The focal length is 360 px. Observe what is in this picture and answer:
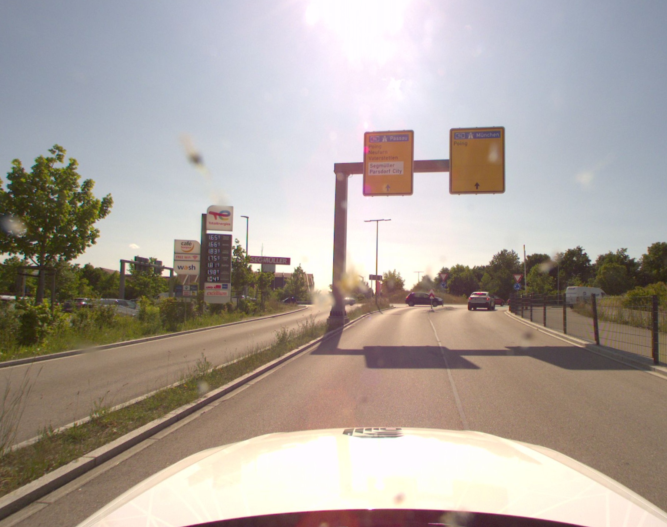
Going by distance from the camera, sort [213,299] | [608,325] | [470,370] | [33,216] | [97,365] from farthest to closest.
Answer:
[213,299] → [608,325] → [33,216] → [97,365] → [470,370]

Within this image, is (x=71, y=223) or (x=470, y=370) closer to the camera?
(x=470, y=370)

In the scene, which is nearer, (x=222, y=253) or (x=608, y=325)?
(x=608, y=325)

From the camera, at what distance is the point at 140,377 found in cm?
657

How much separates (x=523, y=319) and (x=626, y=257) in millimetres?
72029

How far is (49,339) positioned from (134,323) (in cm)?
230

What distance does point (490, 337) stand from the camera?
11.0 m

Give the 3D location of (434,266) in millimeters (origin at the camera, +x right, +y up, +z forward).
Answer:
(8070, -293, 27676)

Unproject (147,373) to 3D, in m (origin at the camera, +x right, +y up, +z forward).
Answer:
(-3.44, -2.06, 6.97)

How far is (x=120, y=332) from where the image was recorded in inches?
462

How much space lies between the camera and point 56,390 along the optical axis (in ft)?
19.0

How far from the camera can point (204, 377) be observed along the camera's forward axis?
248 inches

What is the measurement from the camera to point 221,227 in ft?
67.6

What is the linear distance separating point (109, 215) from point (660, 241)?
91.7 m

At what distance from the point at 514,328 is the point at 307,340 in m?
8.47

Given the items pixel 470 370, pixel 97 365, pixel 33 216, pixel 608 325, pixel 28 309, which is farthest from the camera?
pixel 608 325

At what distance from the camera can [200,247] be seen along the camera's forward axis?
20.4 m

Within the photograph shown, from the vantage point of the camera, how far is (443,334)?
12.3m

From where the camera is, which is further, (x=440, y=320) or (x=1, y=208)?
(x=440, y=320)

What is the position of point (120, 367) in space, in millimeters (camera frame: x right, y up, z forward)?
(-4166, -2058, 7422)

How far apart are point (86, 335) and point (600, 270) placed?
78.0m

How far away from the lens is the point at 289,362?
8001 millimetres

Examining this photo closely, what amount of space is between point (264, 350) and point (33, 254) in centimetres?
774
